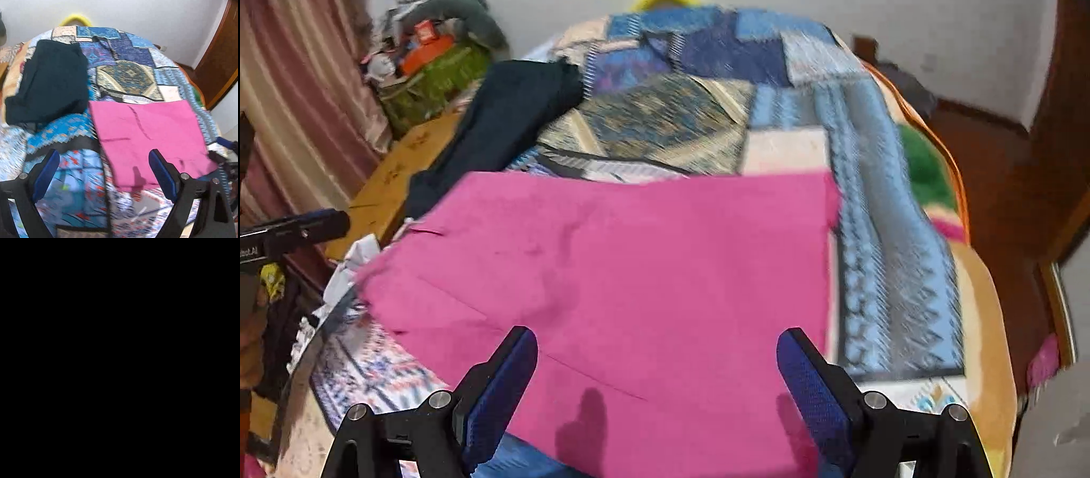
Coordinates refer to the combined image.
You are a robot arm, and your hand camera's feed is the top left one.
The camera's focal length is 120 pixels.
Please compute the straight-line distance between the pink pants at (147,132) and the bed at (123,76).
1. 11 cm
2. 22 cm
2
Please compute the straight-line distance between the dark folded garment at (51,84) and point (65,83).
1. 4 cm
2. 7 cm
1
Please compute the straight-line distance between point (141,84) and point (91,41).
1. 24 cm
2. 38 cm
2
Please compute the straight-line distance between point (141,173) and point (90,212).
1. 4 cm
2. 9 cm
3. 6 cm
2
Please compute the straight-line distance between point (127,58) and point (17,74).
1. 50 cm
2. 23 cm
1
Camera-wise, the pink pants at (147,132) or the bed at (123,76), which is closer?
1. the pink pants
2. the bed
1
